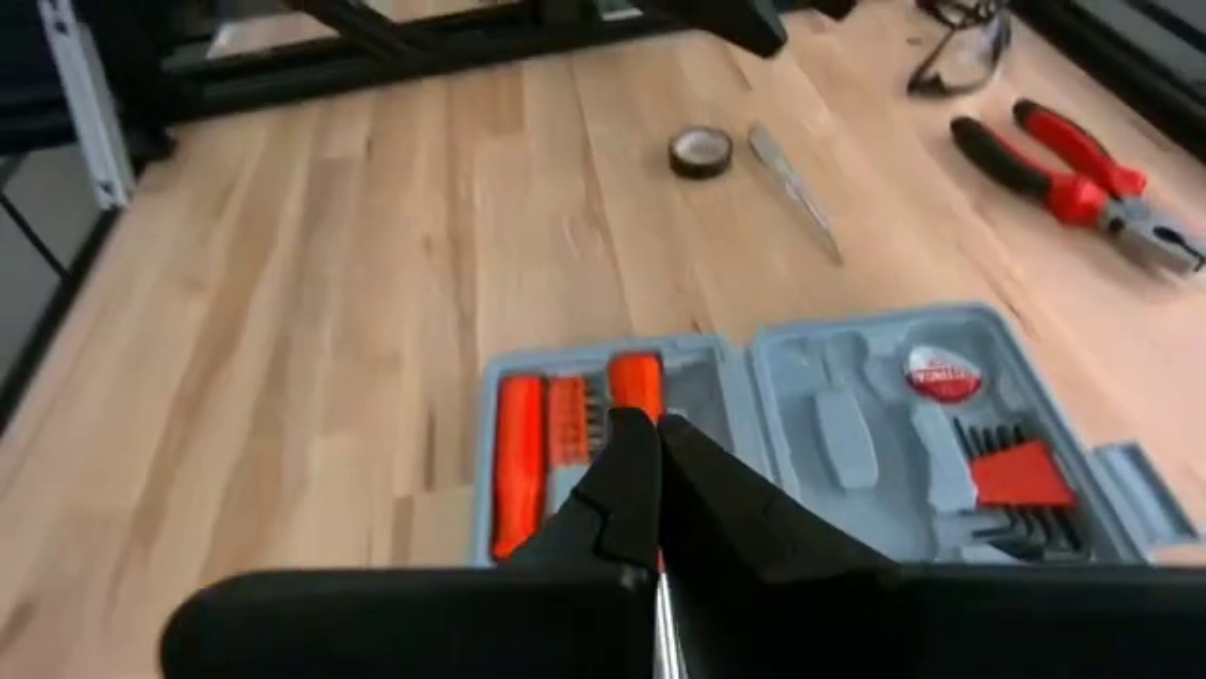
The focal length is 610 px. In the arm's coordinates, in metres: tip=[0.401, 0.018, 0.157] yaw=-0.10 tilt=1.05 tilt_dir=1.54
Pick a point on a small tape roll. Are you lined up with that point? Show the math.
Small tape roll: pixel (701, 153)
Going straight down, the gripper lands at: (676, 659)
Offset right in the image ≈ 0.041 m
Offset up in the image ≈ 0.314 m
Image right, in the arm's axes = (cos(yaw), sin(yaw)) = (cos(-0.10), sin(-0.10)) = (0.995, -0.100)
Image up, in the arm's axes = (-sin(yaw), cos(yaw)) = (0.100, 0.995)
Move = offset right × image right + offset up × image up = 0.041 × (0.995, -0.100) + 0.314 × (0.100, 0.995) = (0.072, 0.308) m
New position = tip + move = (0.401, 0.018) + (0.072, 0.308) = (0.473, 0.326) m
Length of the move = √(0.072² + 0.308²) = 0.316 m
Lined up (within 0.02 m)? 0.316 ≥ 0.02, so no
